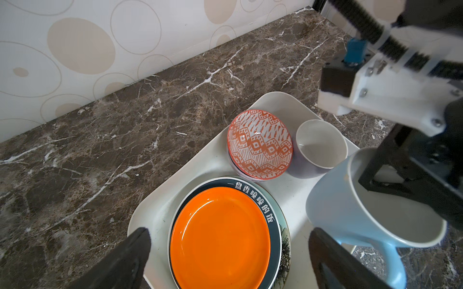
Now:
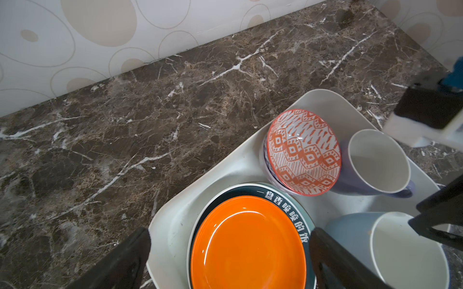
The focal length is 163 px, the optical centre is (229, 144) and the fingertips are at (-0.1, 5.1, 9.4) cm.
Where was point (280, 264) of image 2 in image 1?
[249, 241]
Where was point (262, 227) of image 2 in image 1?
[232, 211]
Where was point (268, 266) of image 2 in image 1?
[239, 244]
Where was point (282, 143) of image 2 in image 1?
[247, 140]
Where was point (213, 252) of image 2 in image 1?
[189, 238]
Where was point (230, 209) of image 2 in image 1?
[202, 200]
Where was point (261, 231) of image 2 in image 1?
[231, 216]
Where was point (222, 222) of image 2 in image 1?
[196, 211]
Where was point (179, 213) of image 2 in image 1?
[160, 211]
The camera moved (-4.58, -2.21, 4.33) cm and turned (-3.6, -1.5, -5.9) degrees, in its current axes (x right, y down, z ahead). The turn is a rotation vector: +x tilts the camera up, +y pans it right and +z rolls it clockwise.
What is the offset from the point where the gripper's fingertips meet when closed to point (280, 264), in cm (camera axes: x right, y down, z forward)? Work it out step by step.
Same point in image 1: (249, 241)
Lens distortion: small
With the camera's turn undone = (249, 241) rotated by (3.6, 1.5, 5.9) degrees = (243, 230)
Parallax in x = 243 - 280 = -37 px
Pixels from centre = 243 - 229 = 14 px
Depth = (focal length · move right - pixels from centre · move ahead) / parallax = (163 · (-4.58) - 14 · 4.33) / (-37) = (-746.54 - 60.62) / (-37) = -807.16 / (-37) = 21.8 cm
Right of the camera ≈ 6.9 cm
Down from the camera ≈ 15.1 cm
Offset = (right, down, depth) - fingertips = (6.9, 15.1, 21.8) - (-0.1, 5.1, 9.4) = (7.0, 10.0, 12.4) cm
Would the fingertips close on that exact spot? no
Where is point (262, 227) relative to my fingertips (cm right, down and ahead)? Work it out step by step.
Same point in image 1: (232, 211)
Lens distortion: small
With the camera's turn undone = (232, 211) rotated by (3.6, 1.5, 5.9) degrees = (230, 200)
Parallax in x = 230 - 262 = -32 px
Pixels from centre = 230 - 229 = 1 px
Depth = (focal length · move right - pixels from centre · move ahead) / parallax = (163 · (-4.58) - 1 · 4.33) / (-32) = (-746.54 - 4.33) / (-32) = -750.87 / (-32) = 23.5 cm
Right of the camera ≈ 4.8 cm
Down from the camera ≈ 11.2 cm
Offset = (right, down, depth) - fingertips = (4.8, 11.2, 23.5) - (-0.1, 5.1, 9.4) = (4.9, 6.1, 14.1) cm
Would the fingertips close on that exact spot? no
